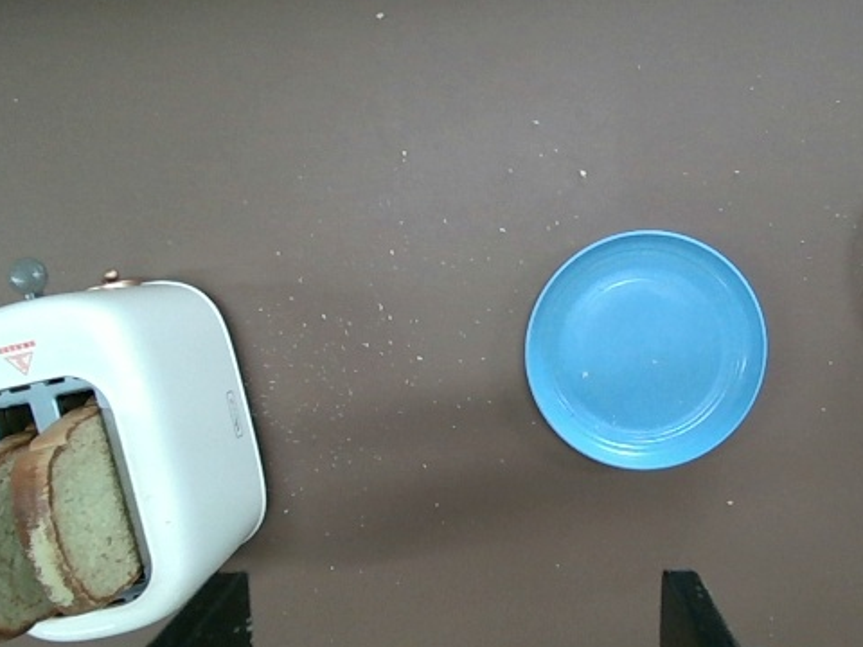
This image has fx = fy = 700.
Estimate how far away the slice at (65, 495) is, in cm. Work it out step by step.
Physical size ≈ 10.4 cm
Edge pixels: (47, 428), (96, 606)
Apparent size = √((96 - 47)² + (606 - 428)²) = 185 px
Depth = focal length · physical size / apparent size = 700 · 10.4 / 185 = 39.4 cm
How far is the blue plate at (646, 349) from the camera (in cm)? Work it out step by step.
Physical size ≈ 19.7 cm
Edge pixels: (525, 349), (766, 349)
Apparent size = 766 - 525 = 241 px
Depth = focal length · physical size / apparent size = 700 · 19.7 / 241 = 57.2 cm
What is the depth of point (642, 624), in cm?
61.7
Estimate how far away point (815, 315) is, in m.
0.59
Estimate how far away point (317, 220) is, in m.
0.58
